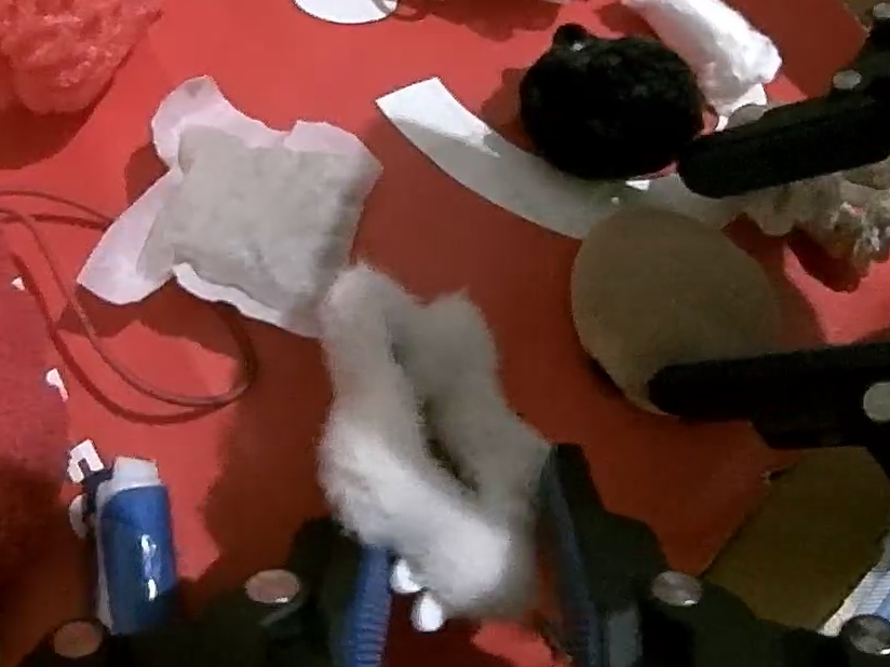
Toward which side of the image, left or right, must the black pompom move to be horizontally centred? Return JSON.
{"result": "left"}
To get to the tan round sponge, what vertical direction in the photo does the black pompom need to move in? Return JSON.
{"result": "down"}
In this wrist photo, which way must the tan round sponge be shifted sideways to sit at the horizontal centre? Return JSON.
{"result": "left"}
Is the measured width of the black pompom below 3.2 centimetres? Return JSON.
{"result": false}
